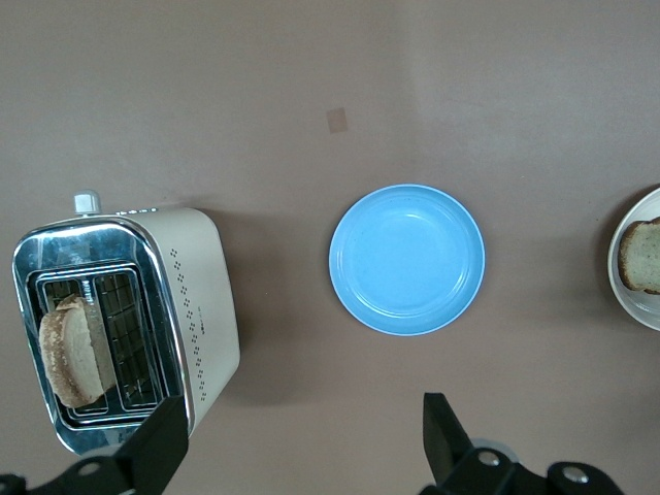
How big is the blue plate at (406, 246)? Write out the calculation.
Real size ≈ 19.8 cm
Edges: (329, 259), (484, 259)
Size in the image = 484 − 329 = 155 px
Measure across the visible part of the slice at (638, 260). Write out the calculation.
Real size ≈ 8.7 cm
Edges: (638, 222), (638, 290)
Size in the image = 290 − 222 = 68 px
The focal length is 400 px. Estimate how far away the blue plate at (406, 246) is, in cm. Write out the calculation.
Distance from the camera = focal length × real size / size in the image = 400 × 19.8 / 155 = 51.1 cm
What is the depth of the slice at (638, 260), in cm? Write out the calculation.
Distance from the camera = focal length × real size / size in the image = 400 × 8.7 / 68 = 51.2 cm
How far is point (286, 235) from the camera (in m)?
0.542
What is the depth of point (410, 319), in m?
0.535
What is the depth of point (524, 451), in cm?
56.9
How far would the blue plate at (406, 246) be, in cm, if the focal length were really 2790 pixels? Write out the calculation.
Distance from the camera = focal length × real size / size in the image = 2790 × 19.8 / 155 = 356.4 cm
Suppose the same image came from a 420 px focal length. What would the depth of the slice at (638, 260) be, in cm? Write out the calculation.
Distance from the camera = focal length × real size / size in the image = 420 × 8.7 / 68 = 53.7 cm
